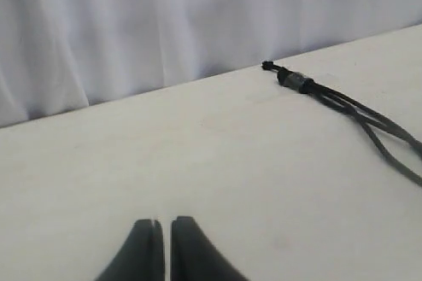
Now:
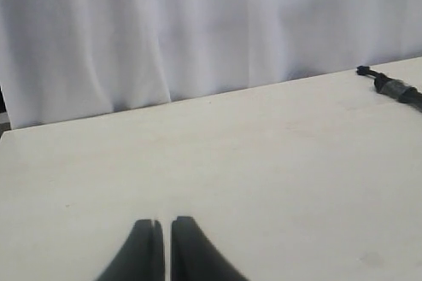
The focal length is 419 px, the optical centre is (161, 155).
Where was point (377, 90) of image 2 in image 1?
[280, 83]
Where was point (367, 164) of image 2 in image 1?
[275, 153]
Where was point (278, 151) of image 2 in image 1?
[195, 148]
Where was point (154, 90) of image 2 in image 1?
[70, 95]
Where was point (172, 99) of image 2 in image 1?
[89, 103]
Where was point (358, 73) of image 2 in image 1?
[263, 68]
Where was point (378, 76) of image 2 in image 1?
[281, 70]
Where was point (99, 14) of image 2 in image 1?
[2, 19]
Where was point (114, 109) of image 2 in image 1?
[29, 117]
